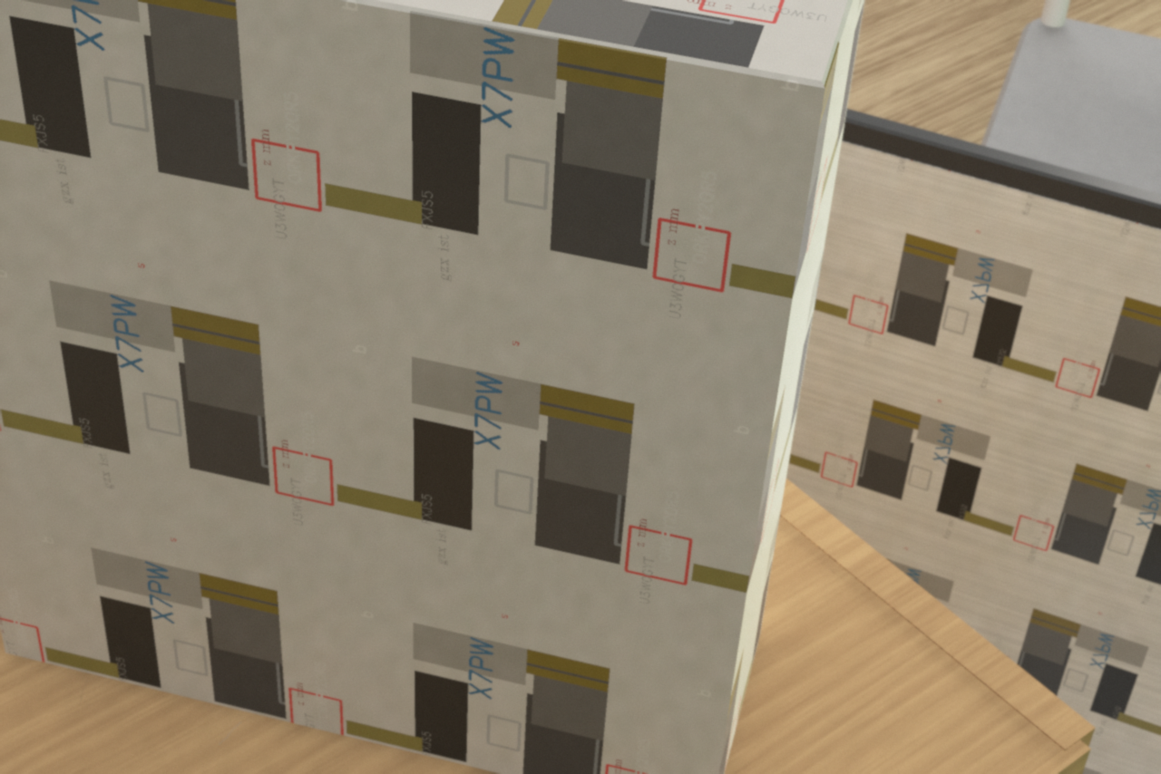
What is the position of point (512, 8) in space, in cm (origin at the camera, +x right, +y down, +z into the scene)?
(-1.2, -6.6, 34.4)

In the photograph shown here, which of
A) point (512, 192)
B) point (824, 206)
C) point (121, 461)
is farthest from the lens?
point (121, 461)

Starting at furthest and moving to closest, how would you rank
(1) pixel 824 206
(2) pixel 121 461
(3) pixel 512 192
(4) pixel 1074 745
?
(4) pixel 1074 745, (2) pixel 121 461, (1) pixel 824 206, (3) pixel 512 192

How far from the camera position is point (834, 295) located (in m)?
0.739

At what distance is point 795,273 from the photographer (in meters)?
0.357

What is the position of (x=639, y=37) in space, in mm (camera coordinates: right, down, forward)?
(10, -60, 339)

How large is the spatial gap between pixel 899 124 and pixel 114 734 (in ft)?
1.170

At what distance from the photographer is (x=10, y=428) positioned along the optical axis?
43.8 centimetres

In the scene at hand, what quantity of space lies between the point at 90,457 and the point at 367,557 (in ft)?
0.215

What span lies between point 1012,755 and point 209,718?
0.196 metres

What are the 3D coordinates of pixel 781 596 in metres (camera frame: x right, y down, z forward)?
(0.053, 0.055, 0.521)

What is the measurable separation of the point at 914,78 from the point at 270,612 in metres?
2.773

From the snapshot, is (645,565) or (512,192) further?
(645,565)

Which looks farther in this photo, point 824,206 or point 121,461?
point 121,461

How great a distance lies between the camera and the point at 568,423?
394 millimetres

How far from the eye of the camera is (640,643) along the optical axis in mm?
430

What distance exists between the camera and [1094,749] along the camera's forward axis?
2.705 feet

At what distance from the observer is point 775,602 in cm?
52.0

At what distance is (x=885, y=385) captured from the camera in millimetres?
755

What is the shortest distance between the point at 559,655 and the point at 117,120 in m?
0.152

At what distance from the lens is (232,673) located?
1.554 feet

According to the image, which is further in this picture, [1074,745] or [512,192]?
[1074,745]

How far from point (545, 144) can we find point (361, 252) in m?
0.048
